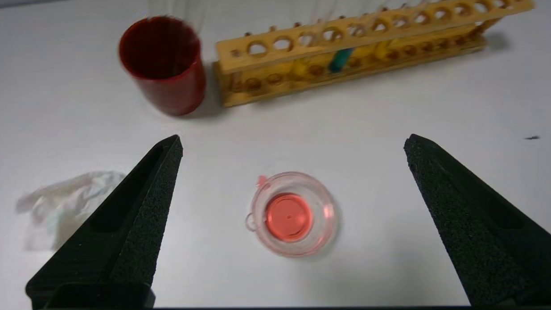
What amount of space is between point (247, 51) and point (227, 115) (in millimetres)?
94

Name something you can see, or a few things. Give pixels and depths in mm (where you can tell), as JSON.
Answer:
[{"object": "small clear glass dish", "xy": [294, 213]}, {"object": "long wooden rack", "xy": [346, 43], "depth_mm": 319}, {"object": "opaque dark red cup", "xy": [162, 64], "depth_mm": 340}]

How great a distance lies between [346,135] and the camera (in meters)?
0.381

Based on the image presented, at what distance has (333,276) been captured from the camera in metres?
0.325

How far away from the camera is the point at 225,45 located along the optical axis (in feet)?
0.980

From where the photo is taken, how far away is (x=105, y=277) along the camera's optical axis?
6.3cm

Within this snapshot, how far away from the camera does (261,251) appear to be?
1.068 feet

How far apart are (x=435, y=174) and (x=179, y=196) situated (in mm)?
292

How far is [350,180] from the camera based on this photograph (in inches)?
14.26

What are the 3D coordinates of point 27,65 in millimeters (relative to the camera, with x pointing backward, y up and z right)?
(-364, 115, -320)

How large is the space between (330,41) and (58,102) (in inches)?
13.39

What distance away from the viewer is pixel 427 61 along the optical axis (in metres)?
0.432

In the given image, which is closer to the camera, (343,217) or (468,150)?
(343,217)

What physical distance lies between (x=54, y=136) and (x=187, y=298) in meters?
0.249

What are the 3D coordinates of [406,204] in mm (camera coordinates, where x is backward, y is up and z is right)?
(-360, -62, 164)

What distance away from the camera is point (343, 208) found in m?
0.350

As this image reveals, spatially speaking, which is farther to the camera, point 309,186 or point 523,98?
point 523,98

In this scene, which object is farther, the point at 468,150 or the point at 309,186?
the point at 468,150
